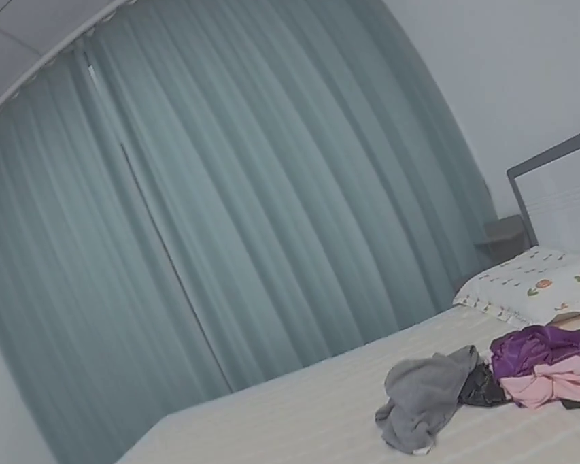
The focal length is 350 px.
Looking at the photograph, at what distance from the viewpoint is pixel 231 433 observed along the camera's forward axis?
98.4 centimetres

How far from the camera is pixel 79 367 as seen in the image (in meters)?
1.904

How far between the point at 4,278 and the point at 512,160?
308.1 cm

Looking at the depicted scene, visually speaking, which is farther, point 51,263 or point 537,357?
point 51,263

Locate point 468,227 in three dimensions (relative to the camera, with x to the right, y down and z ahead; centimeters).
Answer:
(94.3, -6.1, 183.7)

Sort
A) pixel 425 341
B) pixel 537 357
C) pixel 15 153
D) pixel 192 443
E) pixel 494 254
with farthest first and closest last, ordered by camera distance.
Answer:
pixel 15 153 > pixel 494 254 > pixel 425 341 > pixel 192 443 > pixel 537 357

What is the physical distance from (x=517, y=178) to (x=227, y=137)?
1.413 metres

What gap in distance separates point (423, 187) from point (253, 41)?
121.3 cm

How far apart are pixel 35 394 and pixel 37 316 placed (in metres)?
0.603

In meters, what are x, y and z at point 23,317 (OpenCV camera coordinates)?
(-1.848, 0.484, 1.993)

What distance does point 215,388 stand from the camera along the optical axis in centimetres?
181.4

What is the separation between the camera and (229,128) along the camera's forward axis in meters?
1.951

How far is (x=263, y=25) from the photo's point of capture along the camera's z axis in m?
1.992

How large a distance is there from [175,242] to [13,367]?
1.614 meters

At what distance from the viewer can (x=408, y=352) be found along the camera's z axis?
3.698ft

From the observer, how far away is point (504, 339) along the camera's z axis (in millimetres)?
673

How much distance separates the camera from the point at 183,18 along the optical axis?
2055 millimetres

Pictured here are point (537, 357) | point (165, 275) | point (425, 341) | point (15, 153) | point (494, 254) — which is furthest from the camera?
point (15, 153)

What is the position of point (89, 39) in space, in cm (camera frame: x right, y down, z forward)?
(-126.0, -137.4, 211.8)

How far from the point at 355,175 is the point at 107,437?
2211mm

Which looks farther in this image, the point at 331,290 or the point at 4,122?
the point at 4,122

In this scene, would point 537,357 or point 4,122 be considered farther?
point 4,122

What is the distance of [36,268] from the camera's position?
2012 millimetres
